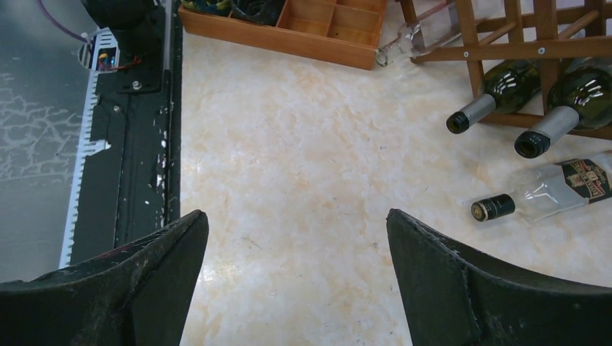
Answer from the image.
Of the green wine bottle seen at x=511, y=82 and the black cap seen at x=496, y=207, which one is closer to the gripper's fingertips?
The black cap

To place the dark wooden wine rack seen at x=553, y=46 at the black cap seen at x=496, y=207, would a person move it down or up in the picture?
Down

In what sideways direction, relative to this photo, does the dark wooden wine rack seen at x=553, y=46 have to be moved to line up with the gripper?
Left

